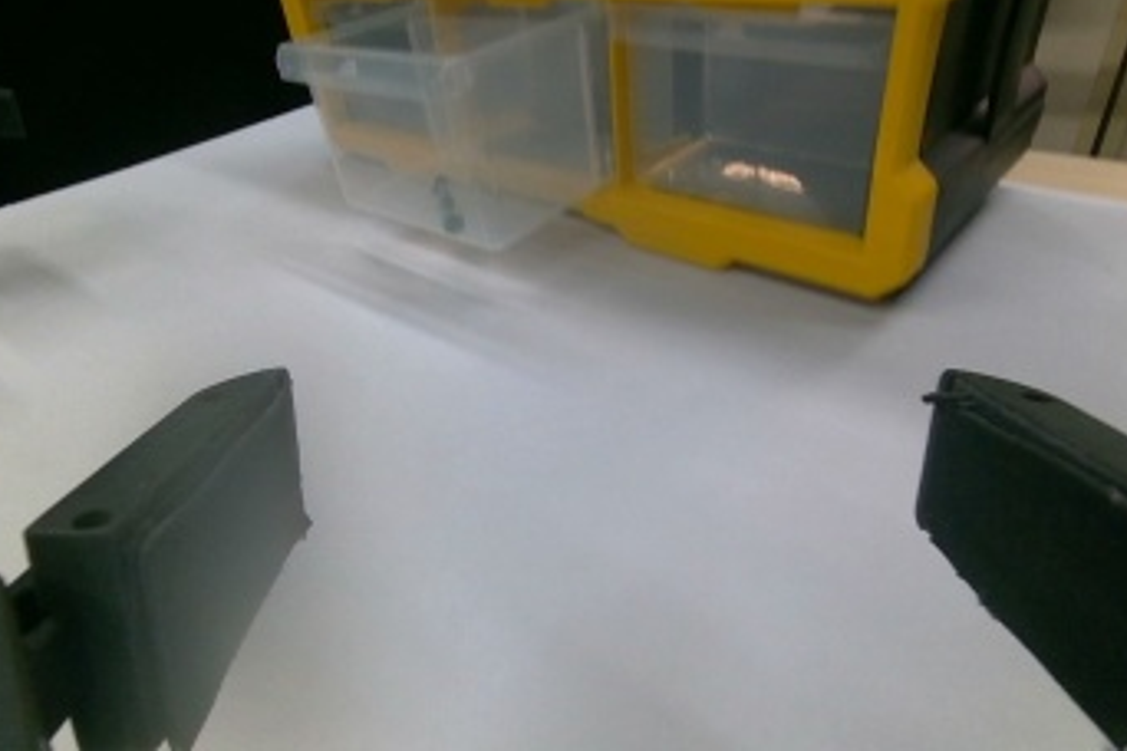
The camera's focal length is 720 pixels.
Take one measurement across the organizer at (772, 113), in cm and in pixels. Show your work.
Actual span ≈ 31.8 cm
Opposite edges: (327, 130), (1033, 130)
Apparent span = 1033 - 327 = 706 px
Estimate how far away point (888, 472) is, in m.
0.208
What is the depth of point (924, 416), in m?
0.225
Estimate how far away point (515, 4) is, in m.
0.336
